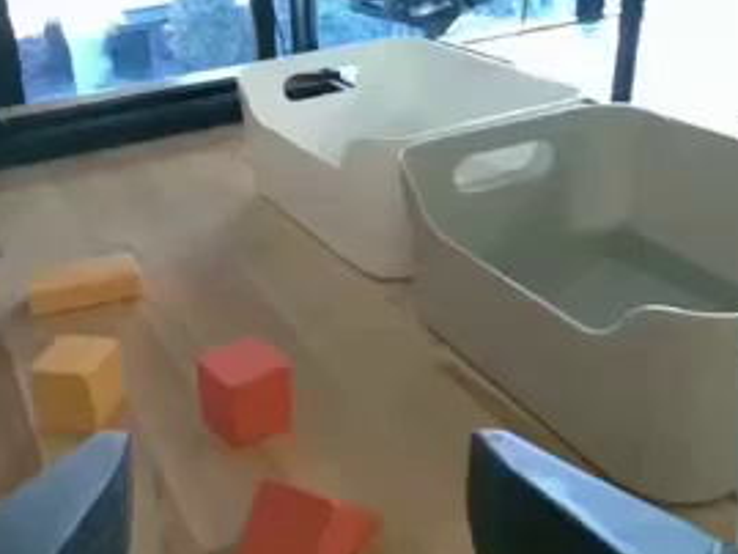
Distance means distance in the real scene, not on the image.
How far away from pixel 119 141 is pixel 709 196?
0.46 meters

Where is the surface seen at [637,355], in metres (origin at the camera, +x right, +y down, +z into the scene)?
(0.085, 0.026, 0.304)

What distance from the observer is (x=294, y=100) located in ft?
2.06

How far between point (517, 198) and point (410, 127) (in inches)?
7.70

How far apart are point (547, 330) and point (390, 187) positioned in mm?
140

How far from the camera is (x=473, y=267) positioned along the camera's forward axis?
15.00 inches

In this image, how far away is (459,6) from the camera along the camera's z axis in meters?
3.49

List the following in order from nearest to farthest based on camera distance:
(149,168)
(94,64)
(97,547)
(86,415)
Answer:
(97,547)
(86,415)
(149,168)
(94,64)

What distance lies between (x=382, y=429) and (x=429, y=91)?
32.7cm

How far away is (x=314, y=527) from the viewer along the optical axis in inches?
11.21

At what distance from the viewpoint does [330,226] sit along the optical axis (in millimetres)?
514

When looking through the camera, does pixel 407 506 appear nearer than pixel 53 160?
Yes

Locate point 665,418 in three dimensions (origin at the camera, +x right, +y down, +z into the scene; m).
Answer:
(0.096, 0.047, 0.310)

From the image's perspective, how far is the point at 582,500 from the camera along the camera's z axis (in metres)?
0.09

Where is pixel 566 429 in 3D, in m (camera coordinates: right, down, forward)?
(0.074, 0.059, 0.356)

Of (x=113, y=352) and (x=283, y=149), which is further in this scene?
(x=283, y=149)

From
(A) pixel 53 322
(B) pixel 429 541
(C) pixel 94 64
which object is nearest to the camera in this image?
(B) pixel 429 541

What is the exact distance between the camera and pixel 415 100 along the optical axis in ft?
2.12

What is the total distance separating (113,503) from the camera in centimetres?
8.7

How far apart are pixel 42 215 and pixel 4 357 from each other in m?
0.19

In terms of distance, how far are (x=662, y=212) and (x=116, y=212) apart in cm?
33.5

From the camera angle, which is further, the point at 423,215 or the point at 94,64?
the point at 94,64

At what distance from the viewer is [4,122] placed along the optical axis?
70.7 centimetres
